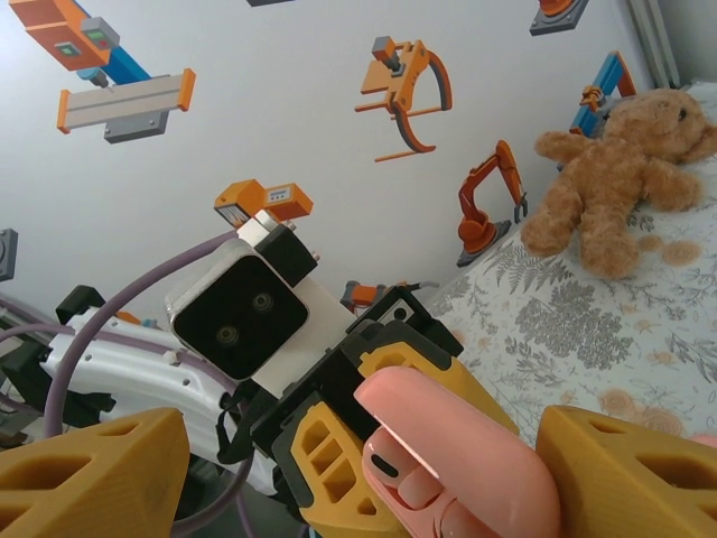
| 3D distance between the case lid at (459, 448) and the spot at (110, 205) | 670 mm. |
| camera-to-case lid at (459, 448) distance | 86 mm. |
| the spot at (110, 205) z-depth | 626 mm. |
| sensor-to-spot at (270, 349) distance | 176 mm. |
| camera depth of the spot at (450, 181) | 746 mm. |
